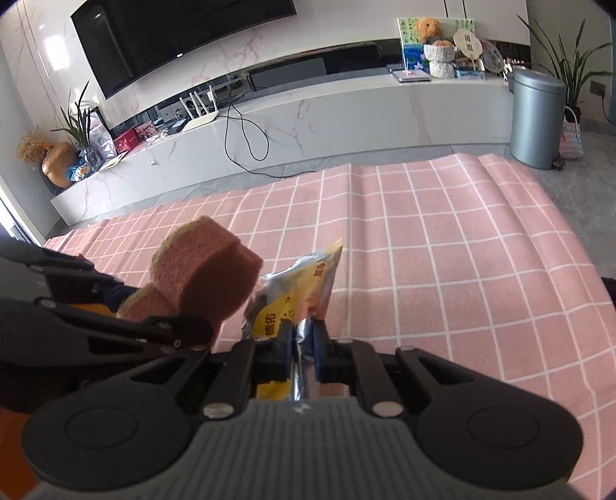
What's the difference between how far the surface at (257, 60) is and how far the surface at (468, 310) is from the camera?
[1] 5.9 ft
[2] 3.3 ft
2
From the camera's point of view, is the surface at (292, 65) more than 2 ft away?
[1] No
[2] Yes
2
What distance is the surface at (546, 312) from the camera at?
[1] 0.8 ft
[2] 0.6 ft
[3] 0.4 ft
2
